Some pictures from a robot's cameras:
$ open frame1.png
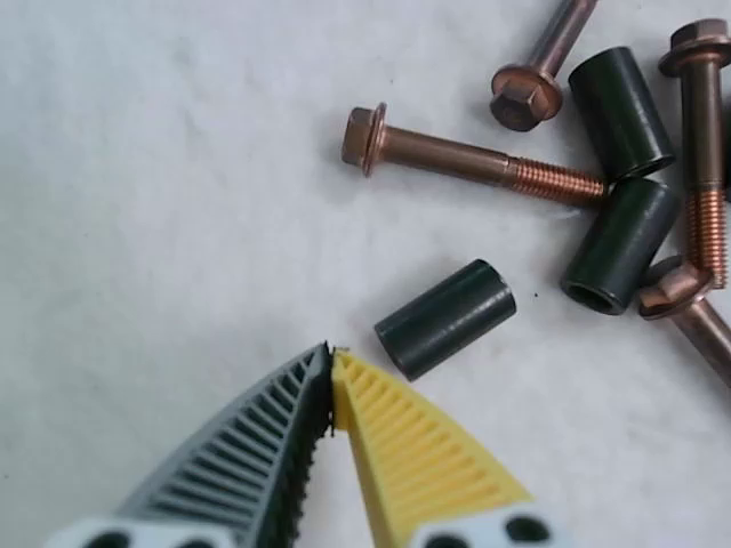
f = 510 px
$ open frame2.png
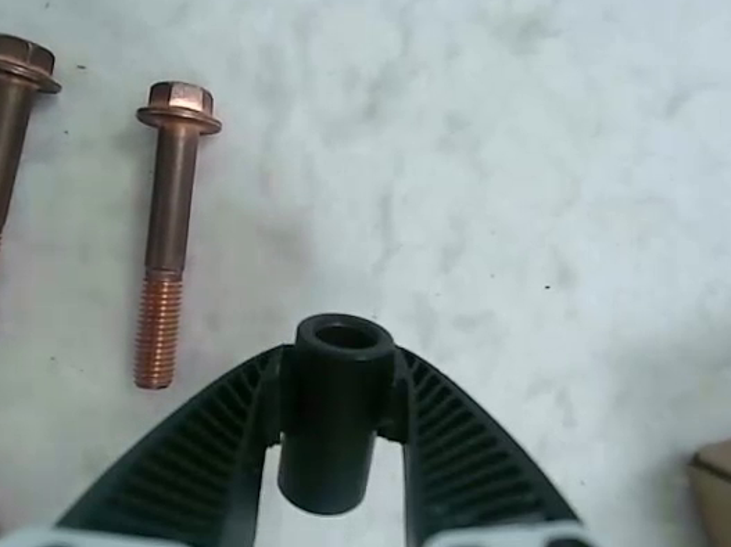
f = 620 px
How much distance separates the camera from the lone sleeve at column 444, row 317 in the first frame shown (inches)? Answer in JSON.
{"answer_in": 5.5}
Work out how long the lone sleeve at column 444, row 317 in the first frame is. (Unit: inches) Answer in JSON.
{"answer_in": 1.5}
